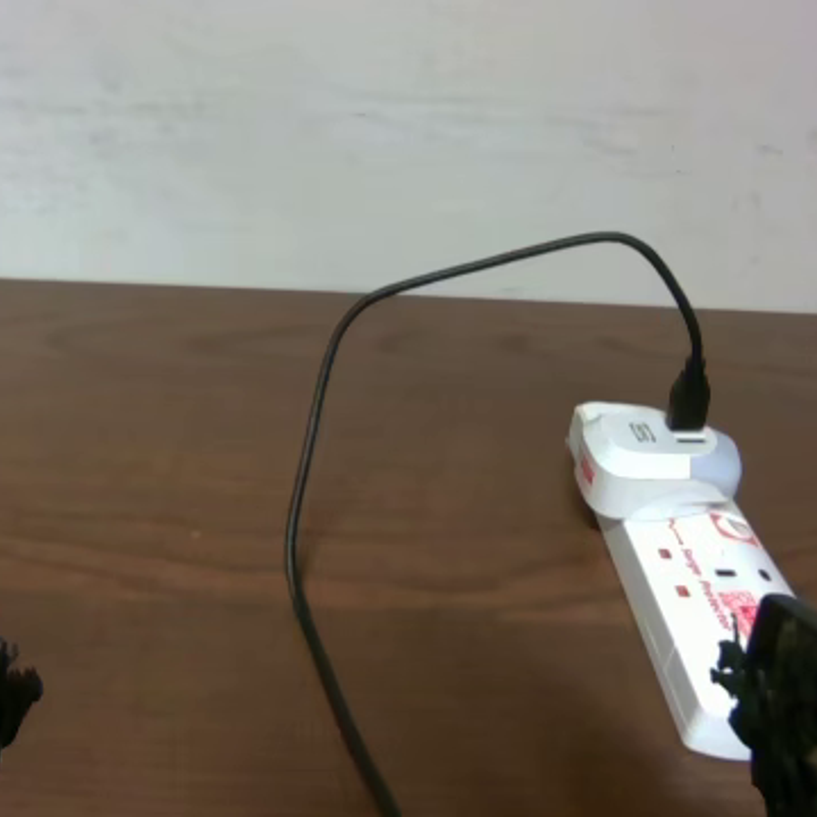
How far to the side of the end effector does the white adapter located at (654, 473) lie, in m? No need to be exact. 0.13 right
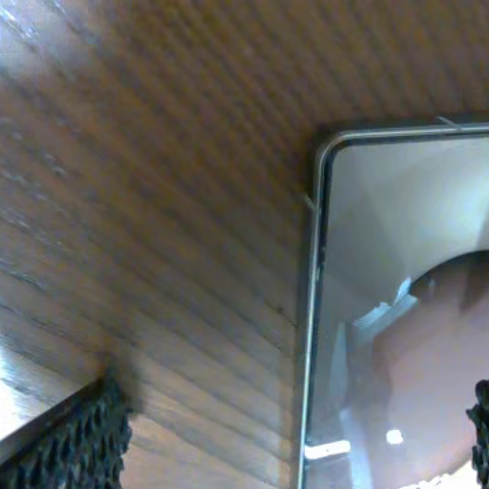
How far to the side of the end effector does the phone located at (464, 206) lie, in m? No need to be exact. 0.03 right
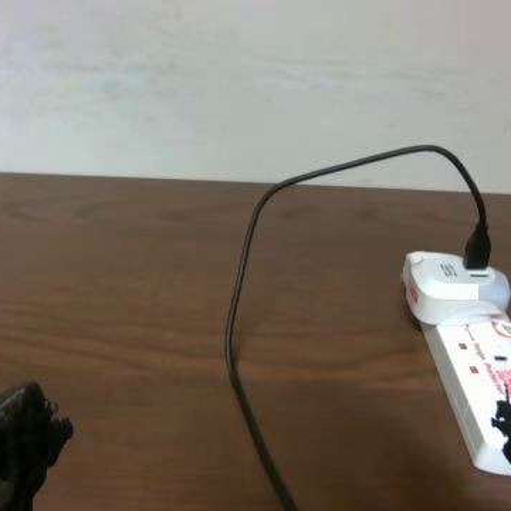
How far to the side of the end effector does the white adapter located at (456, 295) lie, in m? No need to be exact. 0.13 right
